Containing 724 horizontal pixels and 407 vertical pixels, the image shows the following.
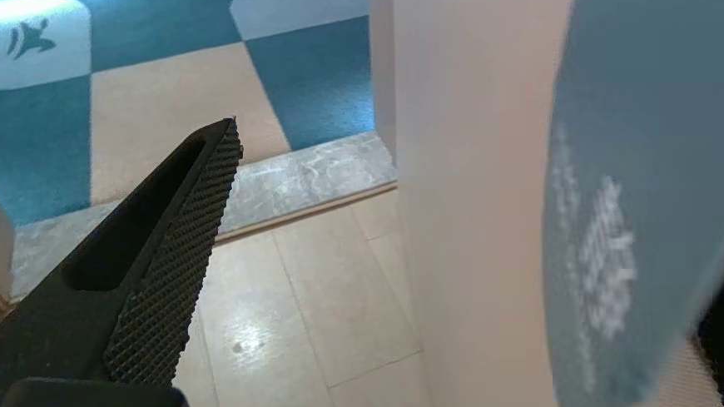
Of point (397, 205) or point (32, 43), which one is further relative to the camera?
point (32, 43)

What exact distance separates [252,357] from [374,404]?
26.0 centimetres

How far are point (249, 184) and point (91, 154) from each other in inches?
19.38

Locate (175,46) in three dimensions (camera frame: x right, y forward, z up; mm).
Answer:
(-669, 1940, 567)

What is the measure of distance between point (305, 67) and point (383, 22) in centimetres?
67.9

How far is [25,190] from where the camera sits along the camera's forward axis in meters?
1.456

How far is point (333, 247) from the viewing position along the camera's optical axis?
1256mm

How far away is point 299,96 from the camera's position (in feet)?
5.496

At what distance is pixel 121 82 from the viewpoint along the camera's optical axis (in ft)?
5.873

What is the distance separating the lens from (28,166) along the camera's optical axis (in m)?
1.521

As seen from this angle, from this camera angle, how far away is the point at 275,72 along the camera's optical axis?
1776 millimetres

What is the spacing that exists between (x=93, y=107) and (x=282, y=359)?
43.20 inches

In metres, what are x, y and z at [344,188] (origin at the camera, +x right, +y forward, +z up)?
(-0.043, 1.366, 0.040)

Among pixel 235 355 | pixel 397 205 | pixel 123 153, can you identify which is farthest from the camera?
pixel 123 153

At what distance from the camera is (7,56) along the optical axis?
1952mm

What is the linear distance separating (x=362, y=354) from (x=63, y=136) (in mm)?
1132

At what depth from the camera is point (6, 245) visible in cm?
124.9

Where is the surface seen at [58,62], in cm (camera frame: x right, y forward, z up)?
(-105.6, 190.7, 49.7)

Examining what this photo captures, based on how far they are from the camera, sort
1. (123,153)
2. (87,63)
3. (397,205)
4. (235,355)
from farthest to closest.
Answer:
(87,63) → (123,153) → (397,205) → (235,355)

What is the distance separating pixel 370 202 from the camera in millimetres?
1341

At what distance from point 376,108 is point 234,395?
0.781m

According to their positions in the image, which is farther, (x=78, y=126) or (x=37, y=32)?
(x=37, y=32)
